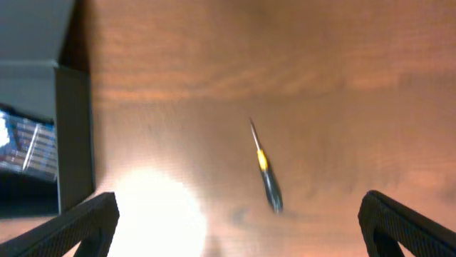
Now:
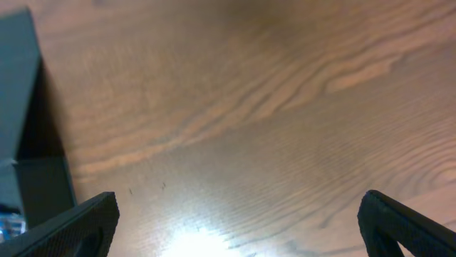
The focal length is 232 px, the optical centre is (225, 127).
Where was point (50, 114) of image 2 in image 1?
[84, 30]
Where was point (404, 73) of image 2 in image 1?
[408, 89]
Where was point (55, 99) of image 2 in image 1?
[93, 16]
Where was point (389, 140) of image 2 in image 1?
[379, 140]
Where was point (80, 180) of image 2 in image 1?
[102, 104]
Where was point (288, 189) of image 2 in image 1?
[290, 160]
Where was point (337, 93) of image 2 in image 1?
[352, 90]
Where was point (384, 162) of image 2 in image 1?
[370, 157]
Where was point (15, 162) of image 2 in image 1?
[56, 65]
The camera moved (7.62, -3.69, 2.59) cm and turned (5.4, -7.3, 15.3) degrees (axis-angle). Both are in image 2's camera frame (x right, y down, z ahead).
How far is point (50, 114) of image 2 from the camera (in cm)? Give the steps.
In image 1: (84, 30)
Lens distortion: small
With the camera's turn undone = (84, 30) rotated by (-5.4, 7.3, -15.3) degrees = (109, 93)
Disparity in x = 109 − 50 = 59 px
Pixels from centre = 109 − 225 = -116 px
Depth = (focal length × move right − pixels from centre × move ahead) ÷ disparity = (232 × 7.62 − (-116) × 2.59) ÷ 59 = (1767.84 − (-300.44)) ÷ 59 = 2068.28 ÷ 59 = 35.1 cm
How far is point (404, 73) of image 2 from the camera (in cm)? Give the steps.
In image 1: (408, 89)
Lens distortion: small
With the camera's turn undone = (408, 89) rotated by (-5.4, 7.3, -15.3) degrees = (440, 53)
Disparity in x = 440 − 404 = 36 px
Pixels from centre = 440 − 225 = 215 px
Depth = (focal length × move right − pixels from centre × move ahead) ÷ disparity = (232 × 7.62 − 215 × 2.59) ÷ 36 = (1767.84 − 556.85) ÷ 36 = 1210.99 ÷ 36 = 33.6 cm
